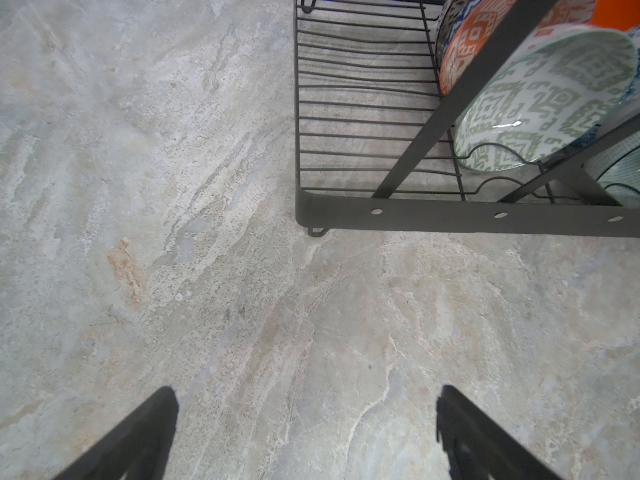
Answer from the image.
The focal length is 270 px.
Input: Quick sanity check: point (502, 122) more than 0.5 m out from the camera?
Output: no
